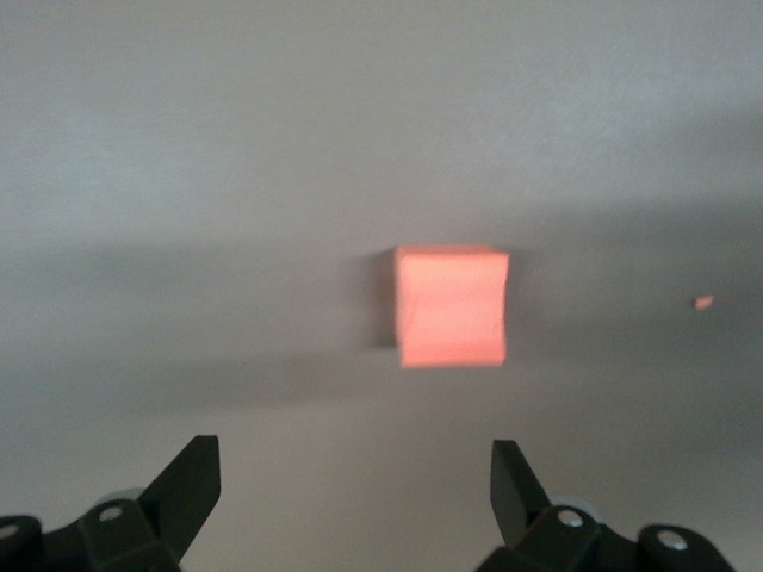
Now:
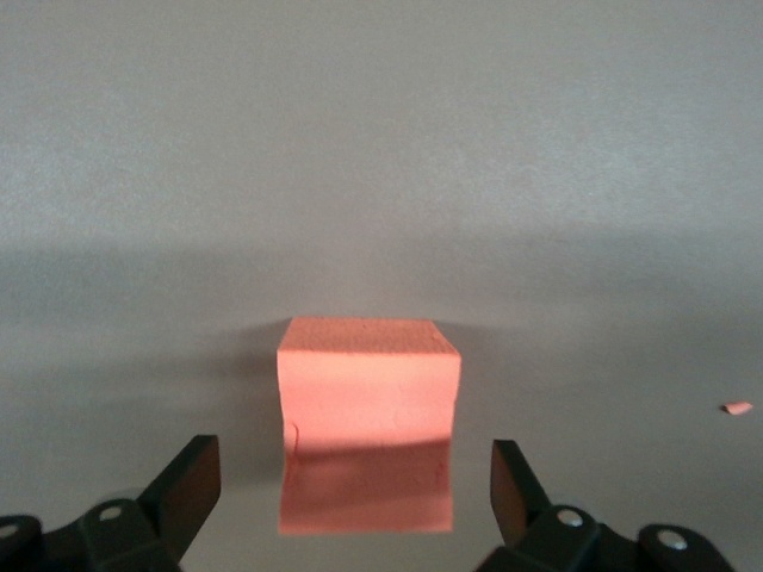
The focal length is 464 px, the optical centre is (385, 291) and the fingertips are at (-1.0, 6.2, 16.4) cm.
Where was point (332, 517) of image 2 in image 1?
[436, 353]
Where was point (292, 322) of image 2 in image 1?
[398, 247]
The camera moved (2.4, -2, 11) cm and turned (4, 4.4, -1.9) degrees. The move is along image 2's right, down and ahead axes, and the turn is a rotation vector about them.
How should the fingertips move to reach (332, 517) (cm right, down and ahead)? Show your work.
Match in image 1: (436, 353)
Lens distortion: small
Corrected for the turn = (436, 353) rotated by (-4, -4.4, 1.9) degrees = (398, 387)
Disparity in y = 387 - 517 = -130 px
Pixels from centre = 387 - 291 = 96 px
Depth = (focal length * move down - pixels from centre * move ahead) / disparity = (464 * (-2) - 96 * 11) / (-130) = (-928 - 1056) / (-130) = -1984 / (-130) = 15.3 cm
Right of the camera = (x - centre x) * depth / focal length = (332 - 385) * 15.3 / 464 = -1.7 cm
Down from the camera = (y - centre y) * depth / focal length = (517 - 291) * 15.3 / 464 = 7.5 cm
Offset = (right, down, depth) - fingertips = (-1.7, 7.5, 15.3) - (-1.0, 6.2, 16.4) = (-0.7, 1.3, -1.1) cm
Between the fingers? maybe
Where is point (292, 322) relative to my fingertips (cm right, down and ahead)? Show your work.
Match in image 1: (398, 247)
Lens distortion: small
Corrected for the turn = (398, 247) rotated by (-4, -4.4, 1.9) degrees = (363, 279)
Disparity in x = 363 - 292 = 71 px
Pixels from centre = 363 - 385 = -22 px
Depth = (focal length * move right - pixels from centre * move ahead) / disparity = (464 * 2.4 - (-22) * 11) / 71 = (1113.6 - (-242)) / 71 = 1355.6 / 71 = 19.1 cm
Right of the camera = (x - centre x) * depth / focal length = (292 - 385) * 19.1 / 464 = -3.8 cm
Down from the camera = (y - centre y) * depth / focal length = (322 - 291) * 19.1 / 464 = 1.3 cm
Offset = (right, down, depth) - fingertips = (-3.8, 1.3, 19.1) - (-1.0, 6.2, 16.4) = (-2.8, -4.9, 2.7) cm
Between the fingers? no
